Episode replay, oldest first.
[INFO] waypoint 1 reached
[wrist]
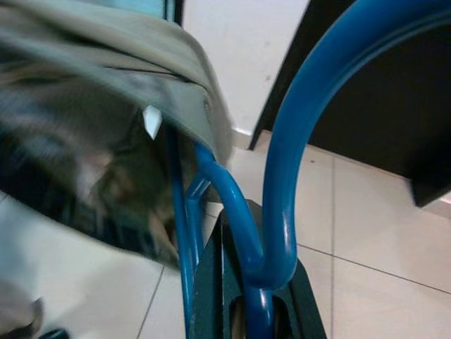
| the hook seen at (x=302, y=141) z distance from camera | 6.3 centimetres |
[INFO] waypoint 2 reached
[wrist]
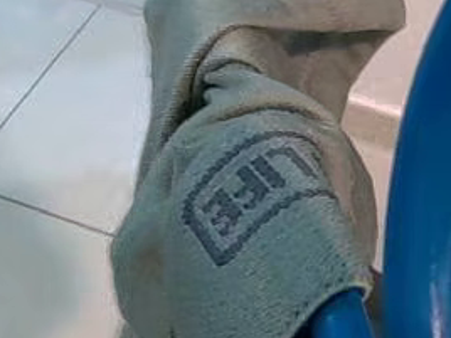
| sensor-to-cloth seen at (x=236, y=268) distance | 8.6 centimetres |
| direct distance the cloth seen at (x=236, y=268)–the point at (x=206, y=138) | 3.1 centimetres |
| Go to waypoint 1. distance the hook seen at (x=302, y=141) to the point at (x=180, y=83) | 10.1 centimetres |
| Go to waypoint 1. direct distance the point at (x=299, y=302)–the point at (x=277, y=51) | 84.9 centimetres |
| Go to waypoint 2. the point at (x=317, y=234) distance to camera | 8.1 centimetres |
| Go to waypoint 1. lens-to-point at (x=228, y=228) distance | 8.2 centimetres |
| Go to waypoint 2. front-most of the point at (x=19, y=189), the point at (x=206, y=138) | The point at (x=206, y=138) |
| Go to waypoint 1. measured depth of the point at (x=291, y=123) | 6.3 centimetres |
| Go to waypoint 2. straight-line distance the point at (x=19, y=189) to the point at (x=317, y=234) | 110.5 centimetres |
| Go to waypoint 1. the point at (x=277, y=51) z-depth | 82.4 centimetres |
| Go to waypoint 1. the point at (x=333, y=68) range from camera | 6.3 centimetres |
